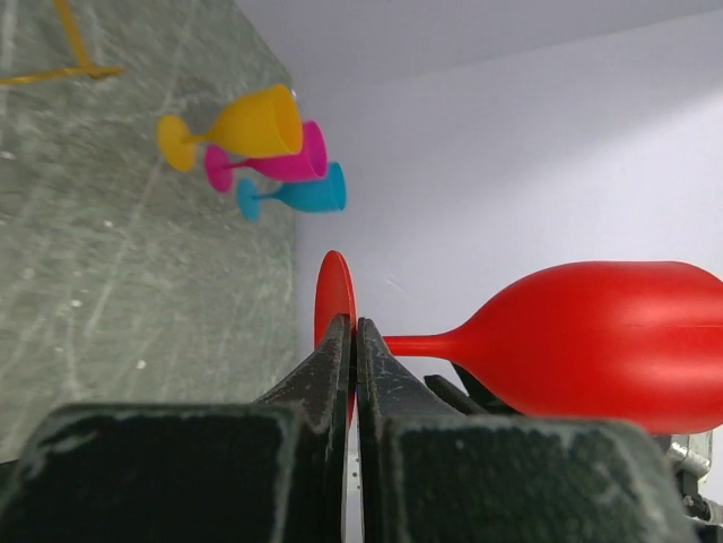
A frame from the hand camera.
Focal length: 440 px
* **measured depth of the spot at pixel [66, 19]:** 38.8 centimetres.
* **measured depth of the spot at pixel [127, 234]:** 49.3 centimetres.
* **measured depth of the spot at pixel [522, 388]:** 17.7 centimetres.
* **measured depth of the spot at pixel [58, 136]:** 42.2 centimetres.
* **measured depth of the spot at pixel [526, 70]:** 90.4 centimetres.
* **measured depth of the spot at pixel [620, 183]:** 81.7 centimetres.
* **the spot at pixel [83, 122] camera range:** 45.0 centimetres.
